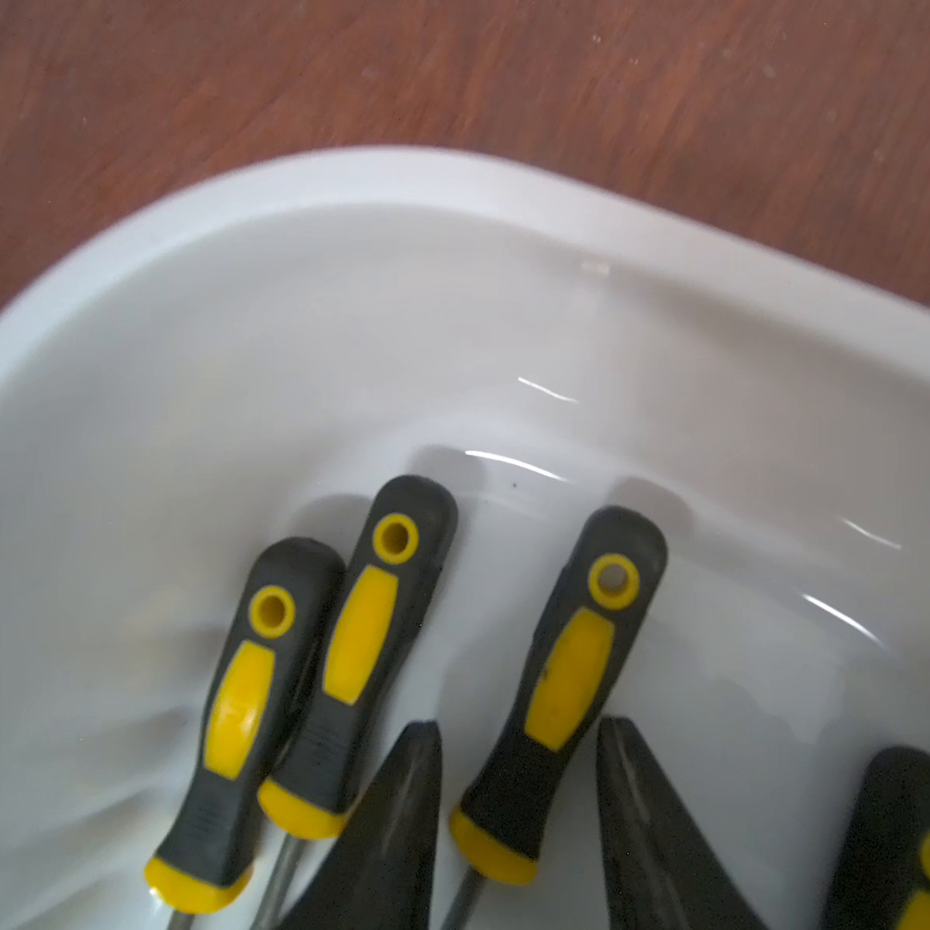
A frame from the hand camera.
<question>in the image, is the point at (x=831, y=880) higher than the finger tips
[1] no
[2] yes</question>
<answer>[1] no</answer>
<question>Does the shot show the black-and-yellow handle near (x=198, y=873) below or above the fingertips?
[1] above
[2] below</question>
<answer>[2] below</answer>
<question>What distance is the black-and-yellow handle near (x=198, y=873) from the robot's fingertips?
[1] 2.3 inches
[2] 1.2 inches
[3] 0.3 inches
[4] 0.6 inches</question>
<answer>[1] 2.3 inches</answer>
